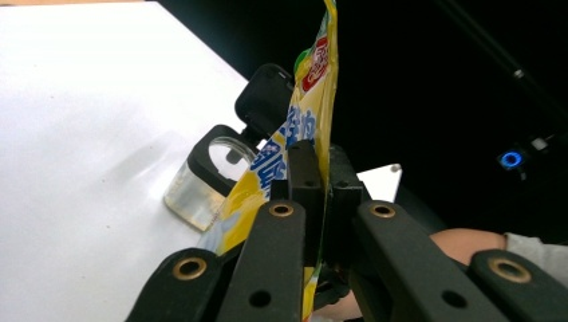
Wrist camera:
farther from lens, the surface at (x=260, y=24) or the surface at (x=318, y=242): The surface at (x=260, y=24)
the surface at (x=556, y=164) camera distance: 102.0 cm
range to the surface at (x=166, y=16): 52.9 cm
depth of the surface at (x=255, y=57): 101.1 cm
